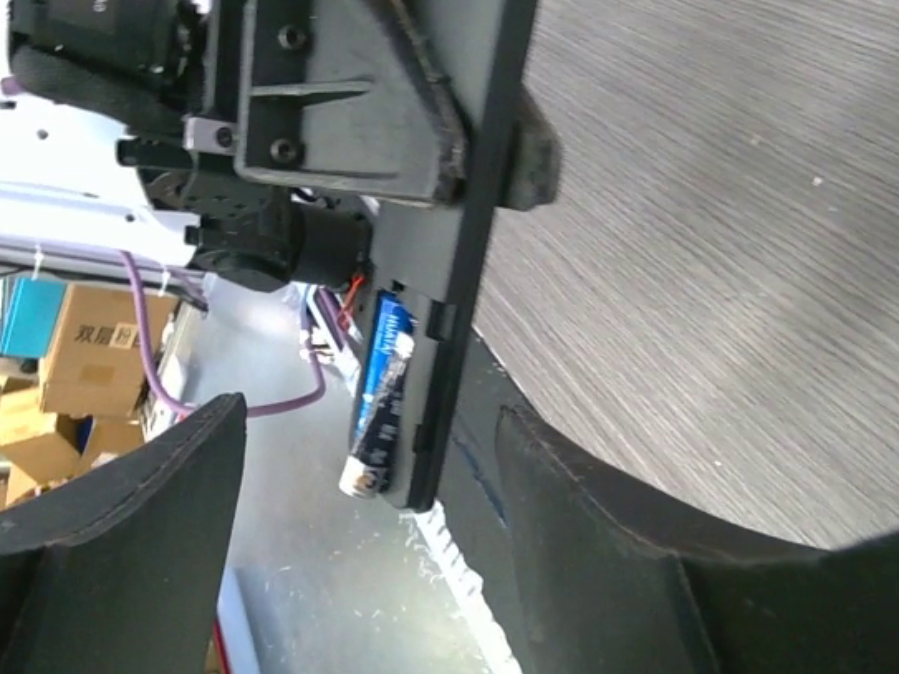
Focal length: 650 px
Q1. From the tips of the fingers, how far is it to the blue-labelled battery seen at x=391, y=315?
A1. 24mm.

